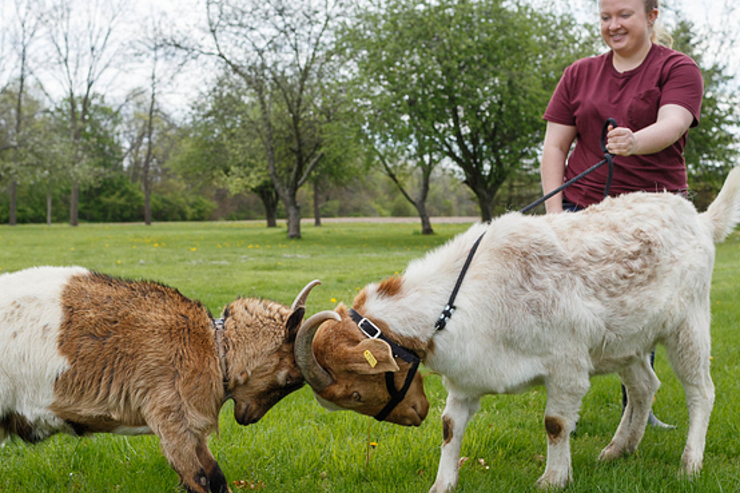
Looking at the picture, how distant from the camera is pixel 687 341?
4.25 metres

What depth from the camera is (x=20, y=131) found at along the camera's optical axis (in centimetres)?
4589

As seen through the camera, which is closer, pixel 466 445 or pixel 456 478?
pixel 456 478

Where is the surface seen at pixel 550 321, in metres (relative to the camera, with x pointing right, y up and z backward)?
(0.99, -0.42, -3.72)

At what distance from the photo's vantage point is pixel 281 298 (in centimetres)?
1123

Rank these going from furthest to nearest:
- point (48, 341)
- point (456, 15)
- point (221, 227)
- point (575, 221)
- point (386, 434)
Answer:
point (221, 227) → point (456, 15) → point (386, 434) → point (575, 221) → point (48, 341)

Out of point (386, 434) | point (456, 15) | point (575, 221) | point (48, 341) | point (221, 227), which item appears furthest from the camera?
point (221, 227)

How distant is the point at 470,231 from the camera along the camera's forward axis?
13.3 ft

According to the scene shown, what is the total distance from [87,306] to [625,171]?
3514 mm

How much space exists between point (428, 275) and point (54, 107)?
183ft

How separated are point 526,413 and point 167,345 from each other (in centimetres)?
328

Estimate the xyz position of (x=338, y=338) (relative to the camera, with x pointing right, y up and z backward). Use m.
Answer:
(-0.17, -0.49, -3.52)

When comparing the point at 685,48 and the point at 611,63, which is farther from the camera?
the point at 685,48

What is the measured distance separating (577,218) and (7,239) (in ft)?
100

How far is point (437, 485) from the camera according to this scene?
151 inches

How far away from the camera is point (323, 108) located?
107 feet

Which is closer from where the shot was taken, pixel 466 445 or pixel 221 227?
pixel 466 445

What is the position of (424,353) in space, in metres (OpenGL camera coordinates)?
(0.29, -0.58, -3.63)

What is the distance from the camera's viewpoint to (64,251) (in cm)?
2221

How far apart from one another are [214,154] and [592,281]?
160 feet

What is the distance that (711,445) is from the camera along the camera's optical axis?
4680 millimetres

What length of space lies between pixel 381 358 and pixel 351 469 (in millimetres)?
1242

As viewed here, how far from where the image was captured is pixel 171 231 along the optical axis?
40842 millimetres
